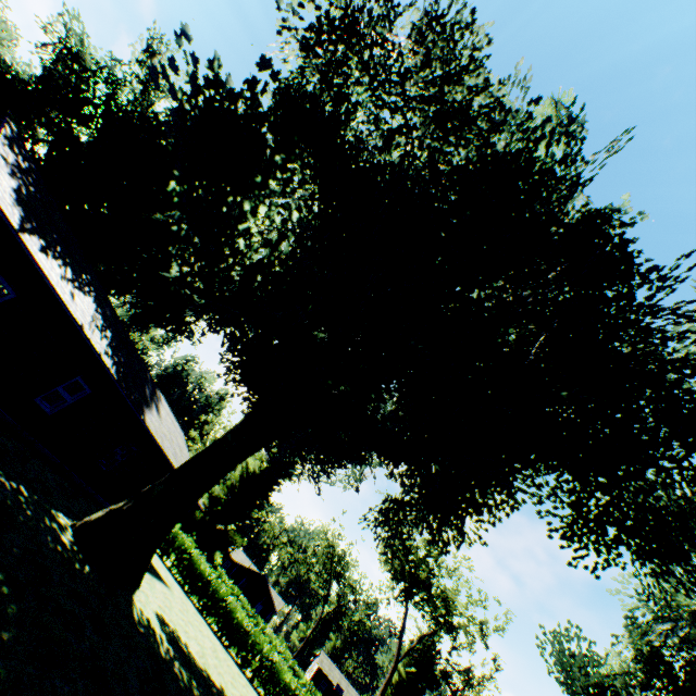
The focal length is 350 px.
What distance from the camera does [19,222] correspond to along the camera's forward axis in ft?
32.3

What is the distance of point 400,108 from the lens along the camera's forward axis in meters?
12.6

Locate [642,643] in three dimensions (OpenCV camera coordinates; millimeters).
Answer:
(15823, 15882, 18719)

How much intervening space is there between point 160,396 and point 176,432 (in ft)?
9.81

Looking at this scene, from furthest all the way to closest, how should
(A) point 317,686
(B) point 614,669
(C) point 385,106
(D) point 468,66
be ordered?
(A) point 317,686
(B) point 614,669
(D) point 468,66
(C) point 385,106

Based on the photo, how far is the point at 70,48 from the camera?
24328mm

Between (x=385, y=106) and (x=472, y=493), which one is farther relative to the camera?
(x=472, y=493)

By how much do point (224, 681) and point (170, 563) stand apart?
13294 mm

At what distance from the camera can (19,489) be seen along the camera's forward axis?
30.7 feet

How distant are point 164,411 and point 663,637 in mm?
31109

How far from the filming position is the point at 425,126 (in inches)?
702

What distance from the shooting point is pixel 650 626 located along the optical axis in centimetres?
1948

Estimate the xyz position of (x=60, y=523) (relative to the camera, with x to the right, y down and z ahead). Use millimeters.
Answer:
(-8601, 5252, 10406)

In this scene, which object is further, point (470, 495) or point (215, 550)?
point (215, 550)

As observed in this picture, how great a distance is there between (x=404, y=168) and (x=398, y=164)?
420mm

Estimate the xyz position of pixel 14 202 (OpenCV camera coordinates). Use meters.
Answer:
(-9.65, -4.20, 10.08)

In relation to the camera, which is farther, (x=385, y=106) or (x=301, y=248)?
(x=301, y=248)

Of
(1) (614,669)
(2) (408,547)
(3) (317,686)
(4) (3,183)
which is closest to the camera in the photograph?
(4) (3,183)

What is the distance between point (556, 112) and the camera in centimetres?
1739

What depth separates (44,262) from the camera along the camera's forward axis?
10641mm

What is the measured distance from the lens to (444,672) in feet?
110

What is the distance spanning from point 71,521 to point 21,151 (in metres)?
13.2

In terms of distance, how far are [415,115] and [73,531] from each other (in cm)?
2127
